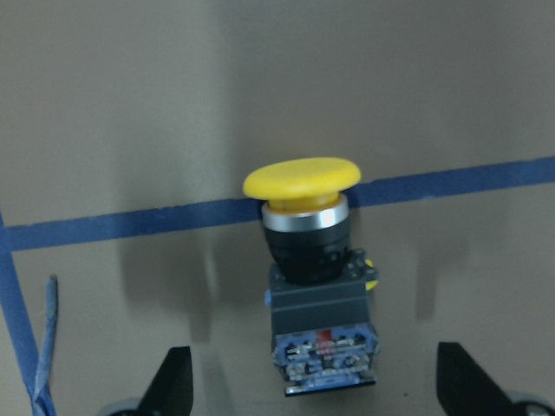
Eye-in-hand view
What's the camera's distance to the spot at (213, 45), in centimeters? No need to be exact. ~14 centimeters
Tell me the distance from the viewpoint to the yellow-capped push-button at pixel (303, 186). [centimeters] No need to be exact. ~12 centimeters
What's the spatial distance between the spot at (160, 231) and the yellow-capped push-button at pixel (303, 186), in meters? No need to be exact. ~0.07 meters
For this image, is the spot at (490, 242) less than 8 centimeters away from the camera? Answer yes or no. no
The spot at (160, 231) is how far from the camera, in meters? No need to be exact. ~0.15 meters
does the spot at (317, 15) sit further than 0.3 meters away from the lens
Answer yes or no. no
